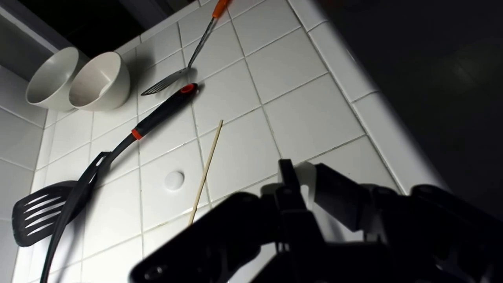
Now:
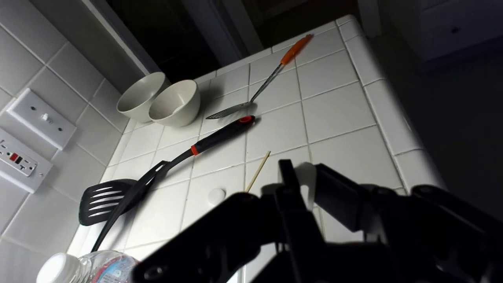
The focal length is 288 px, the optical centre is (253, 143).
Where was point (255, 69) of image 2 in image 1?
[185, 28]
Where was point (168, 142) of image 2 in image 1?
[103, 129]
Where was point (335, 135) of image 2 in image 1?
[288, 90]
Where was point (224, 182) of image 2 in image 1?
[179, 164]
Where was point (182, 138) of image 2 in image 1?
[118, 121]
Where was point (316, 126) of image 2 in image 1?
[266, 84]
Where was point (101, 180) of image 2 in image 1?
[32, 188]
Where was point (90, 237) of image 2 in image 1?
[36, 258]
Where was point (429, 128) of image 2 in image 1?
[364, 62]
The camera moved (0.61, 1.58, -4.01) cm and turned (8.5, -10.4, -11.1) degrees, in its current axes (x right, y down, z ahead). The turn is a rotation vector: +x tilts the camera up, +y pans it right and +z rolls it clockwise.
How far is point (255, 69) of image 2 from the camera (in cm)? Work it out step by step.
Same point in image 1: (185, 28)
Lens distortion: small
Without the rotation = (185, 28) rotated by (-8.5, 10.4, 11.1) degrees = (258, 71)
Disparity in x = 258 - 255 = 3 px, too small to triangulate
Depth by eye ≈ 68.1 cm
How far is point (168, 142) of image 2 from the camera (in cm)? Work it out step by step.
Same point in image 1: (103, 129)
Lens distortion: small
Without the rotation = (103, 129) rotated by (-8.5, 10.4, 11.1) degrees = (165, 149)
Disparity in y = 149 - 142 = 7 px, too small to triangulate
Depth by eye ≈ 64.5 cm
